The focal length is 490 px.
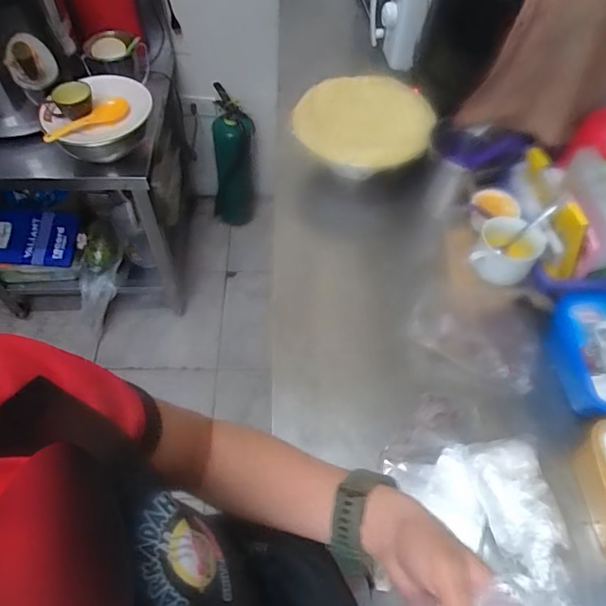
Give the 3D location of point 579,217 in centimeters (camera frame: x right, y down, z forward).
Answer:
(35.6, -11.0, 63.1)

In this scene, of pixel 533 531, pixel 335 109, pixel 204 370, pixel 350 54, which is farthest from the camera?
pixel 204 370

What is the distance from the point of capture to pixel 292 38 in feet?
4.064

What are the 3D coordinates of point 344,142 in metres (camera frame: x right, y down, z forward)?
(0.068, -0.266, 0.812)

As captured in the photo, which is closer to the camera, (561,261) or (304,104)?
(561,261)

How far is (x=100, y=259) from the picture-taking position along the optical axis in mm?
1476

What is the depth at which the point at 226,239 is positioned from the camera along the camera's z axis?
176.1 centimetres

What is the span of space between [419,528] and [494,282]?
0.482m

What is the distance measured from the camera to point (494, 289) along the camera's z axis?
73.4cm

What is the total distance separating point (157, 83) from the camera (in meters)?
1.390

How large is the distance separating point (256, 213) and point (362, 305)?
1126 mm

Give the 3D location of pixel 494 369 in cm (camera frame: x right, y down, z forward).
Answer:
(26.7, 9.2, 68.1)

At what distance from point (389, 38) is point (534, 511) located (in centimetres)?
97.3

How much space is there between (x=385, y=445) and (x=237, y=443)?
24.9 cm

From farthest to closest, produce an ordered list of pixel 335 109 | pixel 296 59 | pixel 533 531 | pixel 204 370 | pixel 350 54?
pixel 204 370 → pixel 296 59 → pixel 350 54 → pixel 335 109 → pixel 533 531

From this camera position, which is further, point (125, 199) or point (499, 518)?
point (125, 199)

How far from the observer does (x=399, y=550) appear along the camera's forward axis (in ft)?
1.111

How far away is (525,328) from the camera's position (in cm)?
69.5

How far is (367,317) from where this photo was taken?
0.744 m

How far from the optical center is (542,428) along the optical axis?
0.662m

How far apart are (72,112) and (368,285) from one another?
0.764m

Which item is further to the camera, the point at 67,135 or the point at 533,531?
the point at 67,135

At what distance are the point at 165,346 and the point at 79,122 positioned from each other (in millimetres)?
708
